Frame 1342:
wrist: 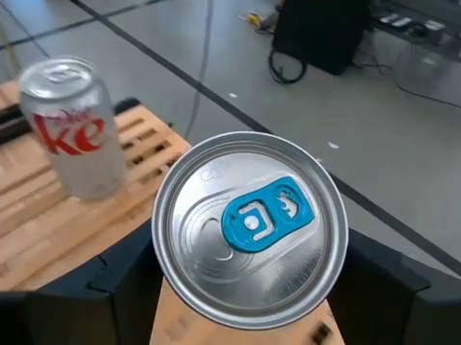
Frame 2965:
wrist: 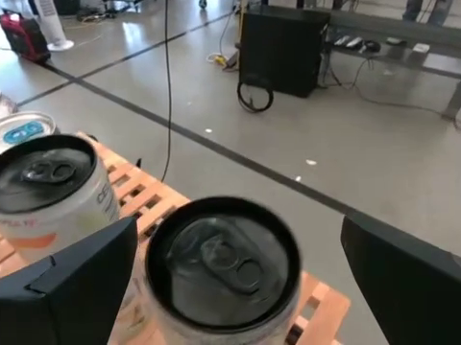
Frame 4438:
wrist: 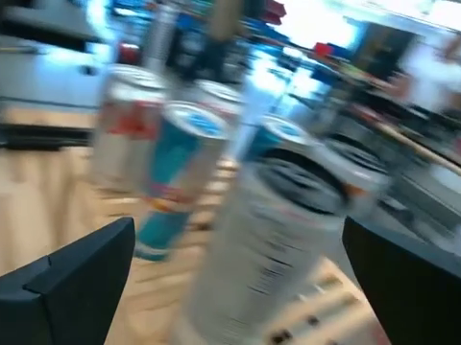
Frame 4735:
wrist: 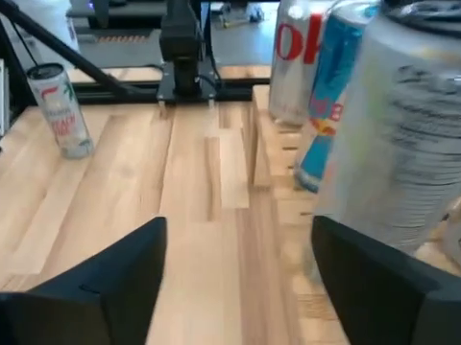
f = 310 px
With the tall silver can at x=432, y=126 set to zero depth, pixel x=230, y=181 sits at 396 millimetres.
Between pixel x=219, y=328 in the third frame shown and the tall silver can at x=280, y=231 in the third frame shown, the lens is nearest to the tall silver can at x=280, y=231 in the third frame shown.
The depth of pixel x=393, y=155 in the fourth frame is 126 millimetres.
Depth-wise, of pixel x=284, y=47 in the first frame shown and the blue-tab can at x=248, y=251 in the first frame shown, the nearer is the blue-tab can at x=248, y=251 in the first frame shown.
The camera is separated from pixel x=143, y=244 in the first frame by 79 millimetres.
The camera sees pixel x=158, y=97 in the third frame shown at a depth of 288 millimetres.
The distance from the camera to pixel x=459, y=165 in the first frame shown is 1893 millimetres.
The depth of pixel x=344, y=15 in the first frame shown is 2128 millimetres.
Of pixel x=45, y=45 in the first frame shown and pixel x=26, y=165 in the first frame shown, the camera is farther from pixel x=45, y=45 in the first frame shown.
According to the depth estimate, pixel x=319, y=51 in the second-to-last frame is 3417 millimetres from the camera.
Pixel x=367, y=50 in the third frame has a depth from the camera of 2996 millimetres.
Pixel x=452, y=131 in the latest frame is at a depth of 108 millimetres.
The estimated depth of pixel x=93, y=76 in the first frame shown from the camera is 237 millimetres.
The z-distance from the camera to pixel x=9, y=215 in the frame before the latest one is 450 millimetres.
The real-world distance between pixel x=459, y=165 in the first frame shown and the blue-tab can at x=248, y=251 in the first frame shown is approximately 2259 millimetres.
